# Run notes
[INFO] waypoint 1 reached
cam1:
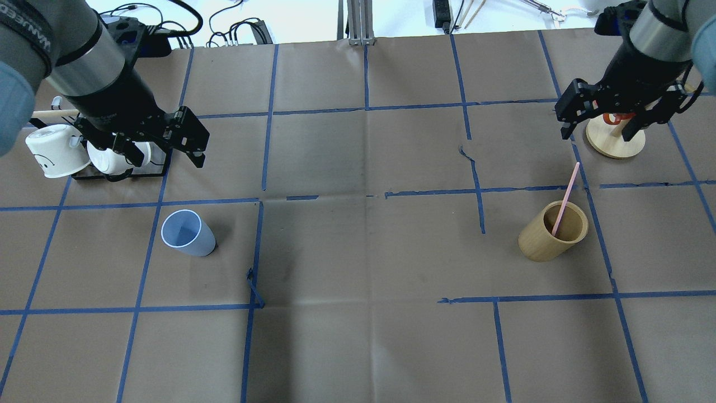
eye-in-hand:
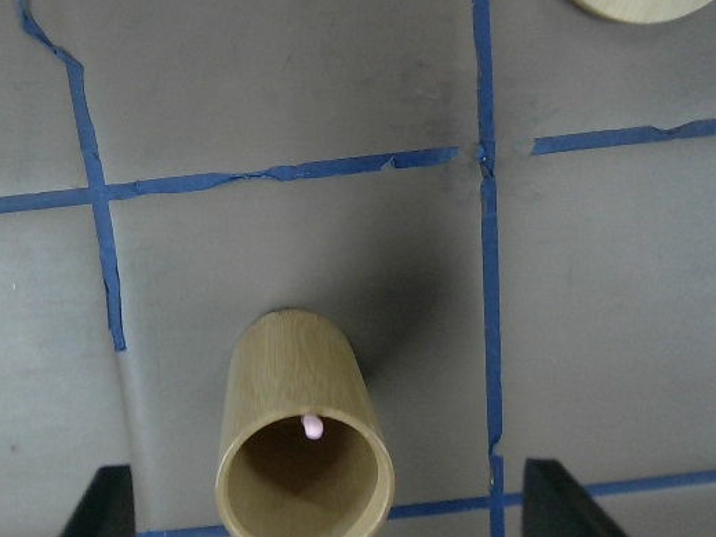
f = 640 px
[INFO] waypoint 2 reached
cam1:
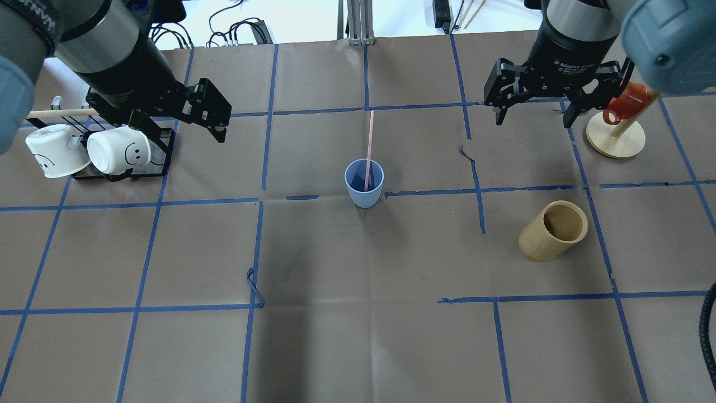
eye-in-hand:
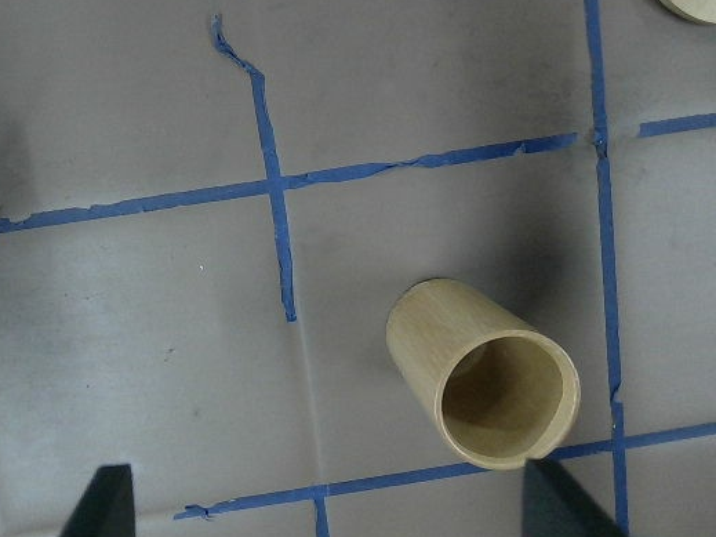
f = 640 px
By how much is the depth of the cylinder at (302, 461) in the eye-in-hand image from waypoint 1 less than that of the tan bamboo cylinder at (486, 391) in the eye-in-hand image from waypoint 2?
64 mm

